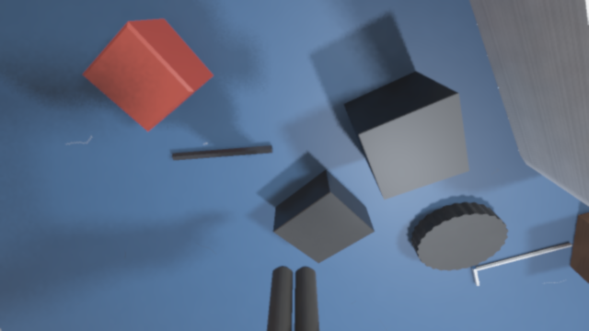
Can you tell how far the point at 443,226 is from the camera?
0.162 m
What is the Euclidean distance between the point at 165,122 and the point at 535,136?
0.190 m
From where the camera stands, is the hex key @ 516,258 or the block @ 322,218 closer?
The block
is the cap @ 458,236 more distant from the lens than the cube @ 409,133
Yes
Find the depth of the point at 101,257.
0.199 m
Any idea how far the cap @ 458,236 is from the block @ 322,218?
0.100 m
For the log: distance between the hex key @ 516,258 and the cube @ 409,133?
0.182 m
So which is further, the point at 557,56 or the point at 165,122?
The point at 165,122
